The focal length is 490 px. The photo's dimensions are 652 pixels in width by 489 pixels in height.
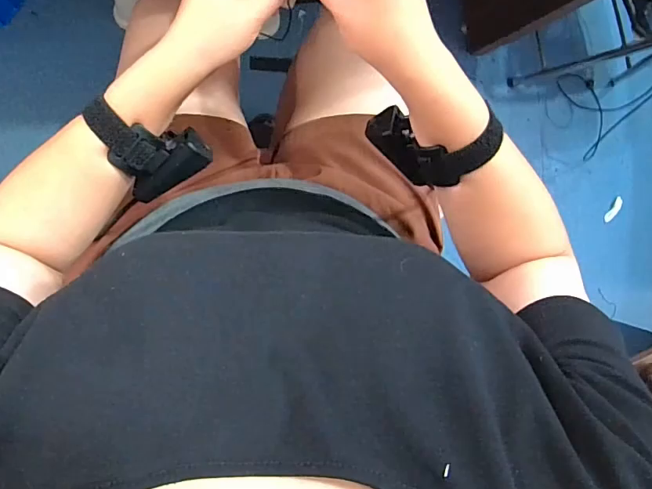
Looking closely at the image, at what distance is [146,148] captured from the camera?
0.321 metres

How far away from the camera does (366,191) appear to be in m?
0.504

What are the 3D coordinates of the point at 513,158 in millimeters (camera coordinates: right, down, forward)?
(144, -57, 343)

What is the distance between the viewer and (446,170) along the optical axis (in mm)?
352

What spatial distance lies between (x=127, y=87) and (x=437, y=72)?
8.30 inches

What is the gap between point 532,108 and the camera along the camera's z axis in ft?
4.048

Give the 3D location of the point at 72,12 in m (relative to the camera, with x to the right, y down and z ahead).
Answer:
(-0.559, -0.519, 0.887)

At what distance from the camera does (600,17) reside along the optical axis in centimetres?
129.9

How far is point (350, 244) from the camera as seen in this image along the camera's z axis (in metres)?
0.282

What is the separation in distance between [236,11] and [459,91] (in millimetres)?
165

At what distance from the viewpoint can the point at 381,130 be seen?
378 millimetres

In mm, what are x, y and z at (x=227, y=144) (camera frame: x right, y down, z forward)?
(-104, -107, 503)

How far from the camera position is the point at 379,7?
0.275 meters

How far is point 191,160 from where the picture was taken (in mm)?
367
